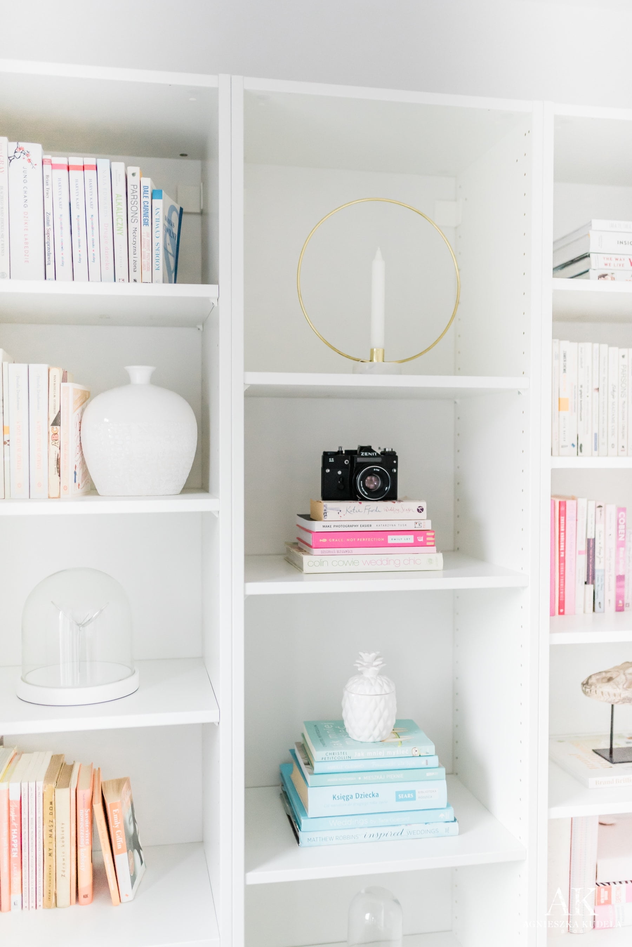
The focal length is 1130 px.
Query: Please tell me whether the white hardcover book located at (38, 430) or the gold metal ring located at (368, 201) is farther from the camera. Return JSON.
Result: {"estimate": "gold metal ring"}
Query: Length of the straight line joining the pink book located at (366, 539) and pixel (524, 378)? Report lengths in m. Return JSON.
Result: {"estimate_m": 0.39}
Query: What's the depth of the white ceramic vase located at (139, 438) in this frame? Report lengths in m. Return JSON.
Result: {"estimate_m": 1.91}
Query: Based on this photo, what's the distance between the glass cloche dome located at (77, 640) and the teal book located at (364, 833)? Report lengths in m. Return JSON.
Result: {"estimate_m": 0.60}
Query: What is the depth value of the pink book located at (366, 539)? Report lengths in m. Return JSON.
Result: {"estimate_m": 1.98}
